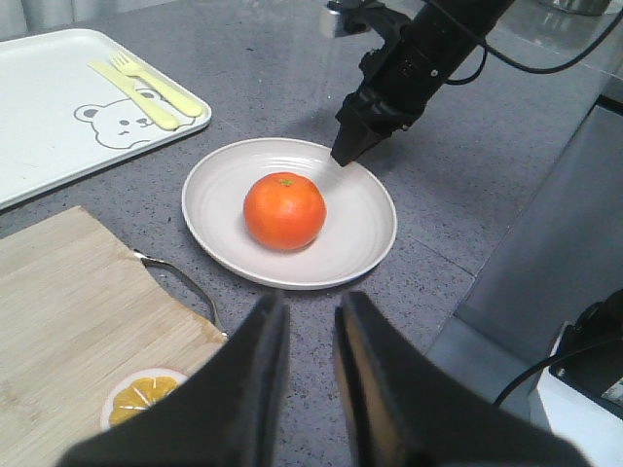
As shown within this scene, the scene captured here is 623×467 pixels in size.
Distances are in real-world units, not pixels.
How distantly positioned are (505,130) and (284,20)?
41.6cm

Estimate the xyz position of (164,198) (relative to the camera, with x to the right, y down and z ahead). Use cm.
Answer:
(-13.9, -1.2, 45.2)

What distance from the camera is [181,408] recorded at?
0.068 m

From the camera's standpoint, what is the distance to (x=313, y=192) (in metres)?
0.413

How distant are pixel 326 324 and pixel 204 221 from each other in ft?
0.472

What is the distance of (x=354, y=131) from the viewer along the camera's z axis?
46.0 centimetres

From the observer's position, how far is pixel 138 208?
1.430 feet

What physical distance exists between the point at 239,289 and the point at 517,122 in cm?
49.3

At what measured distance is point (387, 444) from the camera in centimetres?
7.0

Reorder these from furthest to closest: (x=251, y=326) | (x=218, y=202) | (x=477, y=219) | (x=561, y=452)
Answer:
(x=477, y=219), (x=218, y=202), (x=251, y=326), (x=561, y=452)

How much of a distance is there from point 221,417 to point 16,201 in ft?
1.369

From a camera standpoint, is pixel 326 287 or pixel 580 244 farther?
pixel 580 244

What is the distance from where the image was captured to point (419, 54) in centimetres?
39.8

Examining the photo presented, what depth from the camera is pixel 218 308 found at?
0.372 m

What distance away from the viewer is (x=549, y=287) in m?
1.182

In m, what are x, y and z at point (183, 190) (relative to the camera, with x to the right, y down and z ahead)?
(-0.114, -0.019, 0.423)

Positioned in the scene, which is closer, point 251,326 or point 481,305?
point 251,326

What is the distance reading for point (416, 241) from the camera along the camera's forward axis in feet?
1.529

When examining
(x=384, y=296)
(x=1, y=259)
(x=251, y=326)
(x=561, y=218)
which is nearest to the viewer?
(x=251, y=326)

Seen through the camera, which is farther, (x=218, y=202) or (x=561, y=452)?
(x=218, y=202)

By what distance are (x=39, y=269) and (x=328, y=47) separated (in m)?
0.567

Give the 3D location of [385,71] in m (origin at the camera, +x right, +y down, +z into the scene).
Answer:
(0.065, -0.124, 0.422)

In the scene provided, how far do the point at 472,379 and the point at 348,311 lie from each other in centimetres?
138.4
